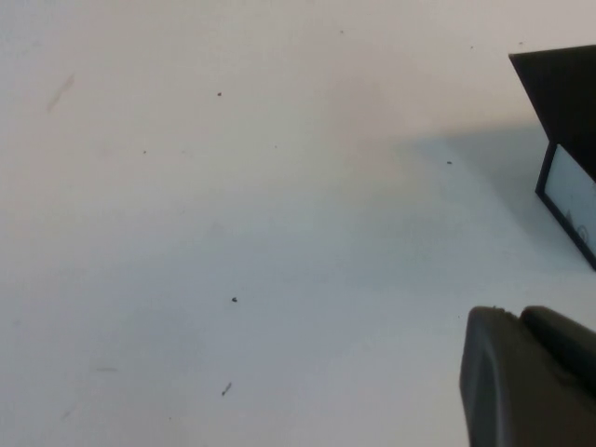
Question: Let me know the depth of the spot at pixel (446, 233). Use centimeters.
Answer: 34.4 centimeters

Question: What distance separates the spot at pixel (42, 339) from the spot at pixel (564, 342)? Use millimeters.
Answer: 287 millimeters

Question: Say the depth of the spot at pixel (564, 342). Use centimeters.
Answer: 9.5 centimeters

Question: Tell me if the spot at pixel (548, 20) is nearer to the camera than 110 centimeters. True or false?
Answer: True

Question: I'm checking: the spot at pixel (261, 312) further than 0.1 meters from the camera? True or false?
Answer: True

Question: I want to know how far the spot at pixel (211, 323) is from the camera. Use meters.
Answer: 0.309 meters

